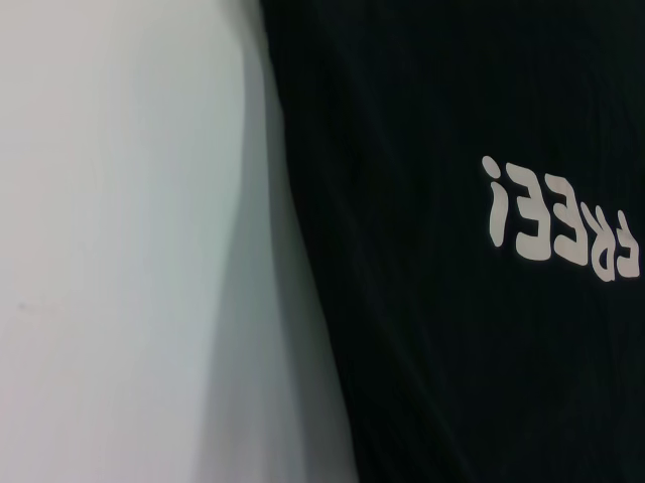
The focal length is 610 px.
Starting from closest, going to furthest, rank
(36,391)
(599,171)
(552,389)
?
(36,391) < (552,389) < (599,171)

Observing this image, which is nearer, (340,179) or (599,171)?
(340,179)

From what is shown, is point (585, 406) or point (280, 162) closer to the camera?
point (280, 162)

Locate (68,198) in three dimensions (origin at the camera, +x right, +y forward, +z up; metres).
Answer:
(-0.068, 0.171, 0.013)

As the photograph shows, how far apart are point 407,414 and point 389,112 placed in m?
0.13

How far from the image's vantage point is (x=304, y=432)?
0.20m

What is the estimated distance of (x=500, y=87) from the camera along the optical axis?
0.35 meters

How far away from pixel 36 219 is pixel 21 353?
0.116 feet

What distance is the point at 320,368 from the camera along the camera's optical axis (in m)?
0.21

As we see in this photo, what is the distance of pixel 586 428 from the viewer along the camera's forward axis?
0.32m

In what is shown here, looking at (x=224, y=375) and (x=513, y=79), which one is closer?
(x=224, y=375)

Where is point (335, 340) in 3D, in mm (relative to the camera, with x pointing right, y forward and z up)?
(7, 217, -34)

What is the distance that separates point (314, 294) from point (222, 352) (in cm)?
4.6

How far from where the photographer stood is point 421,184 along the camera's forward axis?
0.872 ft

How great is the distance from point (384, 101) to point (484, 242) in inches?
3.36

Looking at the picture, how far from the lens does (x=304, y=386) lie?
8.20 inches

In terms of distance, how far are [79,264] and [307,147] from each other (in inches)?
3.71

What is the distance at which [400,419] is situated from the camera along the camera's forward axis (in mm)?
213

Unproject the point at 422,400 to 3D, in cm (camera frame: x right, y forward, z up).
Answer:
(3.7, 21.5, -5.4)

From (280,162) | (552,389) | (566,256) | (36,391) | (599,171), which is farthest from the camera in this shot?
(599,171)

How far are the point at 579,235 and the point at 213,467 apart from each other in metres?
0.27

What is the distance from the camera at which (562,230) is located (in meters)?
0.35

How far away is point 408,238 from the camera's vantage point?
0.825ft
